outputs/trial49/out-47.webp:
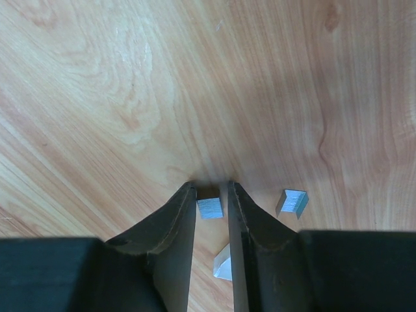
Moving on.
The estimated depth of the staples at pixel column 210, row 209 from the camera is 158 millimetres.
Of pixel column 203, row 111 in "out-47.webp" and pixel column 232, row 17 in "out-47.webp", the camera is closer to pixel column 232, row 17 in "out-47.webp".
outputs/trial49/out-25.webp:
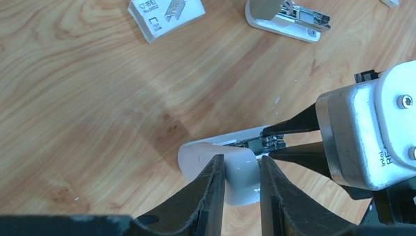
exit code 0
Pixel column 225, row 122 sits 280 millimetres from the camera.
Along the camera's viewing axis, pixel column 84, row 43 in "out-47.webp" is 105 millimetres out.
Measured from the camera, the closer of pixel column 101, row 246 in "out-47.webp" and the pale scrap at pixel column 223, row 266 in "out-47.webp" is pixel column 101, row 246 in "out-47.webp".
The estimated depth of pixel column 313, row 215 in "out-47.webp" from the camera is 164 millimetres.
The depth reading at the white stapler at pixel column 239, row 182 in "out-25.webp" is 134 millimetres.
